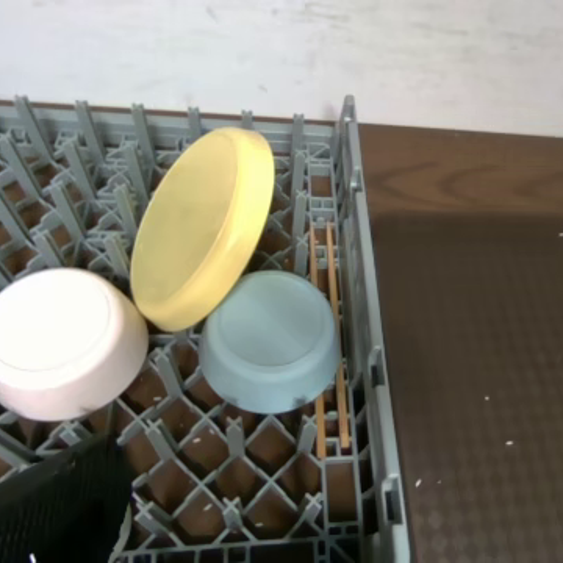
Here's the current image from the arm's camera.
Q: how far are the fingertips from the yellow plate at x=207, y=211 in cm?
33.4
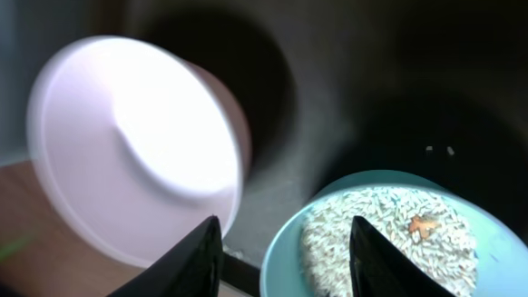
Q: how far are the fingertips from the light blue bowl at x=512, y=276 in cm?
11.3
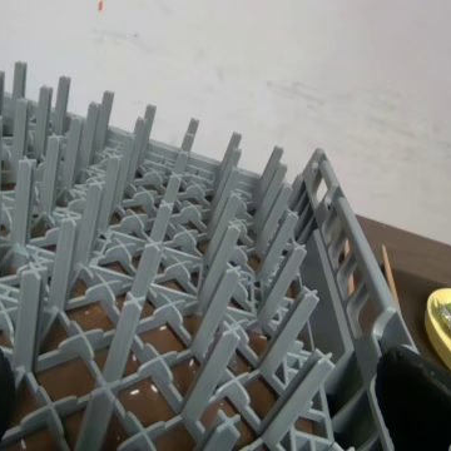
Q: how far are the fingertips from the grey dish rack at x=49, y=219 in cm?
31.0
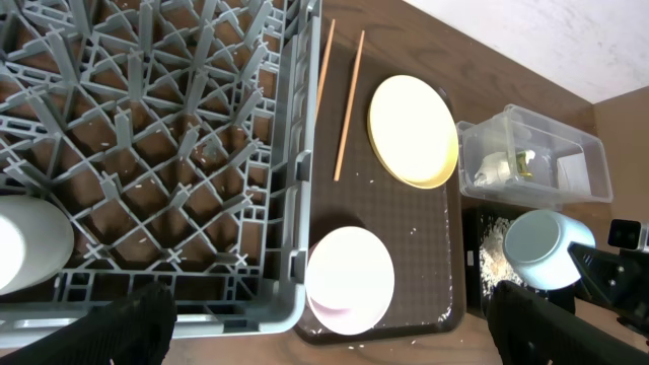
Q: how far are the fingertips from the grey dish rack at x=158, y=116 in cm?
32.3
